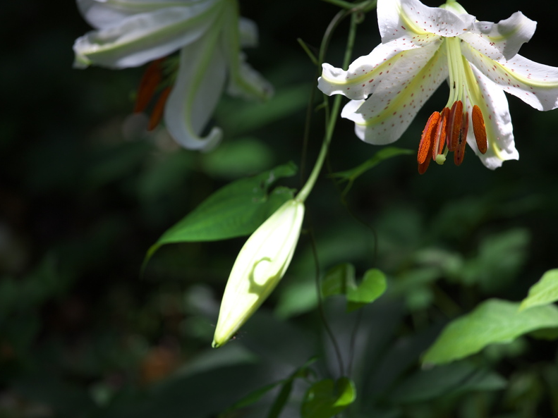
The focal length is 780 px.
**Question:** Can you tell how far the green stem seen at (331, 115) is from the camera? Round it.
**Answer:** about 55 centimetres

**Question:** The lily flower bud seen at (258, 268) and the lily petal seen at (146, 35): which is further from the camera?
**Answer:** the lily petal

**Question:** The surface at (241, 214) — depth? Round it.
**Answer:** about 56 centimetres

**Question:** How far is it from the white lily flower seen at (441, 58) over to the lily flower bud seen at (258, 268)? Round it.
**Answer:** about 20 centimetres

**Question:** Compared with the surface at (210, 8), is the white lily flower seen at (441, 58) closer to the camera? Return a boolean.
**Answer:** true

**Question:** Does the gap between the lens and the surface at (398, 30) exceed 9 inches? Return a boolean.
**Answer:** true

